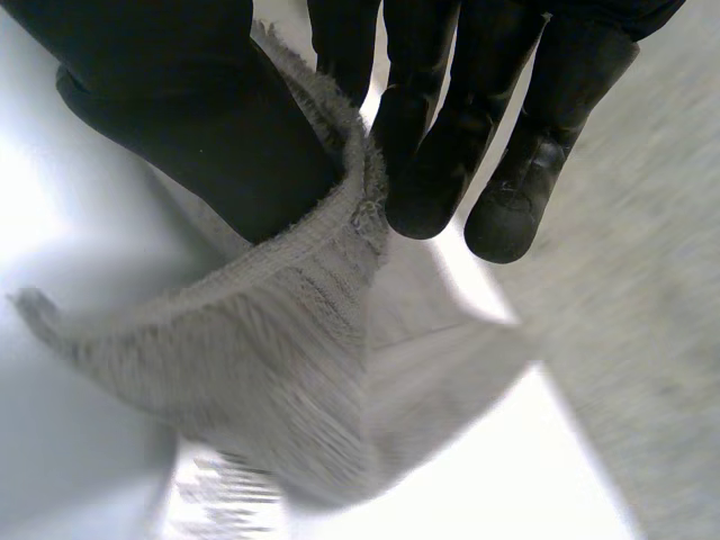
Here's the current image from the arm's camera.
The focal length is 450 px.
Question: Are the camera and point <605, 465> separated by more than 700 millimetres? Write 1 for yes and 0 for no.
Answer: 0

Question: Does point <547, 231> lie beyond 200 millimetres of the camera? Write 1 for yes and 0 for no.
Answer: 1

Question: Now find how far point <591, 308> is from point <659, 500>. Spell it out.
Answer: Two hundred fifteen millimetres

